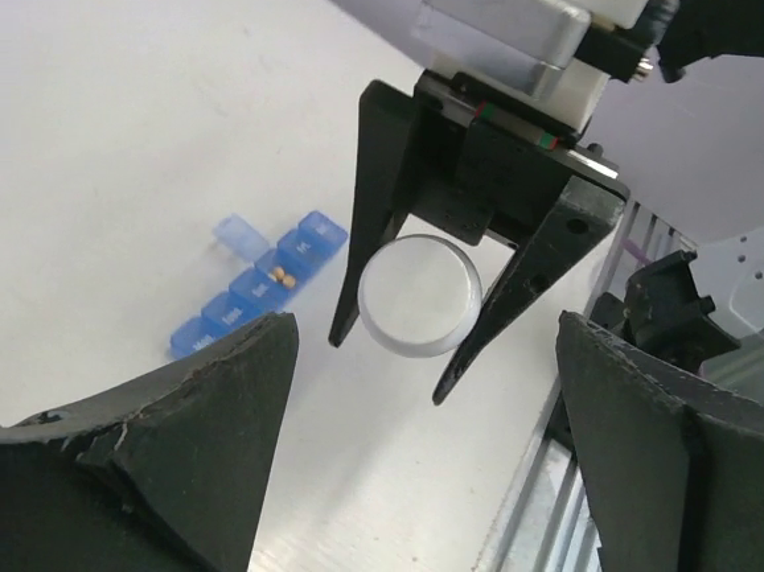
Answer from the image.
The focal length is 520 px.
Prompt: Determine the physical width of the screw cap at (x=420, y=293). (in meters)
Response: 0.046 m

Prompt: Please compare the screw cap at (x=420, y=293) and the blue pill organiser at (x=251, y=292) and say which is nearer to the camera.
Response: The screw cap

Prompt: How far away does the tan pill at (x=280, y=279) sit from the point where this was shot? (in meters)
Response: 0.422 m

